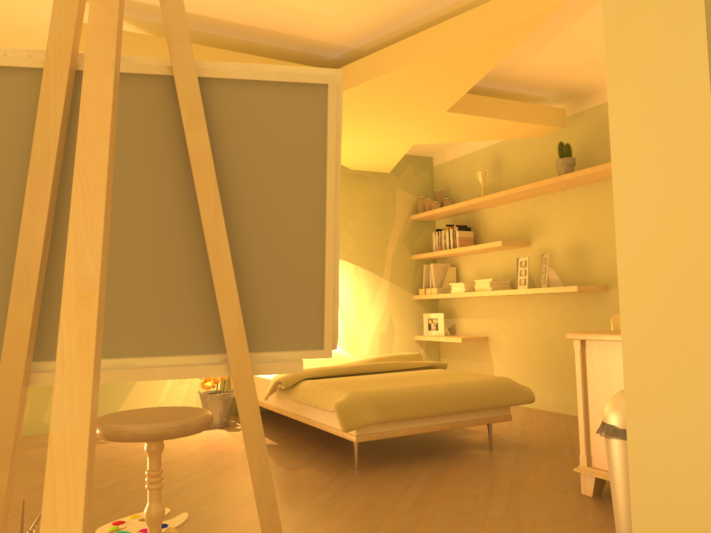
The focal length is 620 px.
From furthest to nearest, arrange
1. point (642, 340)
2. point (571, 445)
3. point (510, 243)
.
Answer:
point (510, 243)
point (571, 445)
point (642, 340)

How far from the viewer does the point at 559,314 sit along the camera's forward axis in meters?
4.83

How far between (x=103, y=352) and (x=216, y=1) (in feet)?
7.24

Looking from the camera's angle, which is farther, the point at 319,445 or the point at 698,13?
the point at 319,445

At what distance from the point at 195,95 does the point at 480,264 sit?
181 inches

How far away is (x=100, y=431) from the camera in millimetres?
1736

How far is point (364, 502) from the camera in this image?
2.73m

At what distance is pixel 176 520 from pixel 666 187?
7.25ft

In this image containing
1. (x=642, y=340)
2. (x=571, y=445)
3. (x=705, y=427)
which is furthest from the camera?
(x=571, y=445)

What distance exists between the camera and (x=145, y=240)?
144 centimetres

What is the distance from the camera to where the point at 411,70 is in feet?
11.1

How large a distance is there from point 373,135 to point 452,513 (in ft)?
9.53

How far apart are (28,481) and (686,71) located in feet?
11.4

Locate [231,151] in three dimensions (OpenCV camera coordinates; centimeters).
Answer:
(-29, -27, 146)

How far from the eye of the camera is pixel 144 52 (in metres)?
3.18

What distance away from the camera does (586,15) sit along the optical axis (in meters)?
3.32

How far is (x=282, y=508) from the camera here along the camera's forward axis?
2.67 metres

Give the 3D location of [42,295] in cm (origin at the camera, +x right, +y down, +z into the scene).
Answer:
(-72, 7, 141)

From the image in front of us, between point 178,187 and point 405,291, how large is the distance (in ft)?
15.6

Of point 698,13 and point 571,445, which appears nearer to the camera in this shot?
point 698,13

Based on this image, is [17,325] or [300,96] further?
[300,96]

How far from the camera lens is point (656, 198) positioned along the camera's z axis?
186cm

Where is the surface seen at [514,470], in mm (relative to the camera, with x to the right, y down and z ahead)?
(825, 1055, 3189)
